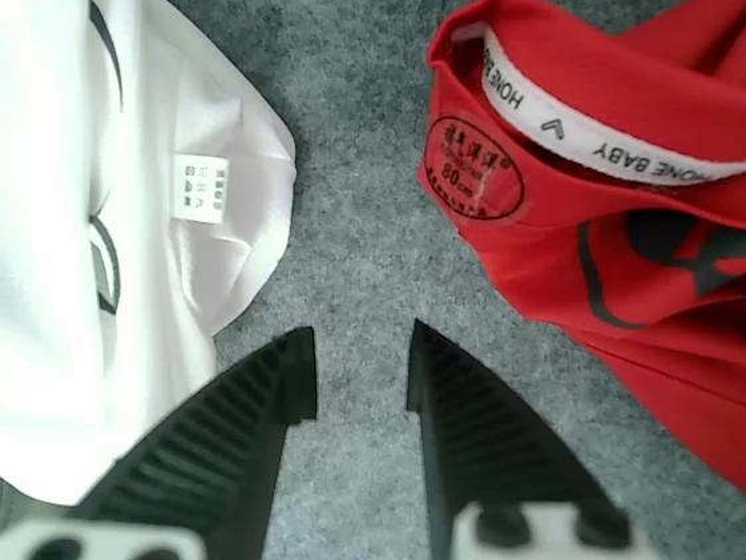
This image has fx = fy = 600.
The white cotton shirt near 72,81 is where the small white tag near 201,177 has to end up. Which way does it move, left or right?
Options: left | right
left

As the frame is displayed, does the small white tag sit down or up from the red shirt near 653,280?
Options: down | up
up

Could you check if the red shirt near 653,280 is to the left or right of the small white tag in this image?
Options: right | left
right

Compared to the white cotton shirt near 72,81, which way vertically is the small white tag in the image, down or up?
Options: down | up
down

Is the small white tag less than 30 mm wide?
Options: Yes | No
Yes

